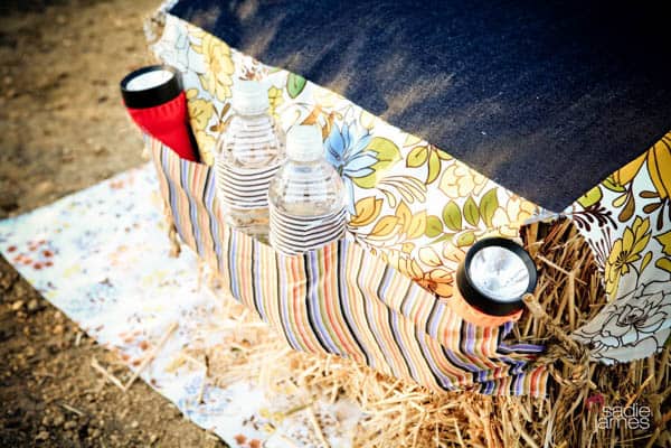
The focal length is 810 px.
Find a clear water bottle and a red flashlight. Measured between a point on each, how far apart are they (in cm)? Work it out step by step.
Clear water bottle: pixel (248, 160), depth ≈ 72.6 cm
Red flashlight: pixel (160, 108), depth ≈ 76.9 cm
Offset in the image plane ≈ 10.3 cm
Depth offset = 76.9 − 72.6 = 4.3 cm
Total distance = √(offset in the image plane² + depth offset²) = √(10.3² + 4.3²) = 11.2 cm
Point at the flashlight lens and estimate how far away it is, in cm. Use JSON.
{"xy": [499, 273], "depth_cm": 60.1}
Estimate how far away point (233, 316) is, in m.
0.91
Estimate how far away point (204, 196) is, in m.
0.72
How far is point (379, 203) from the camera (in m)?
0.69
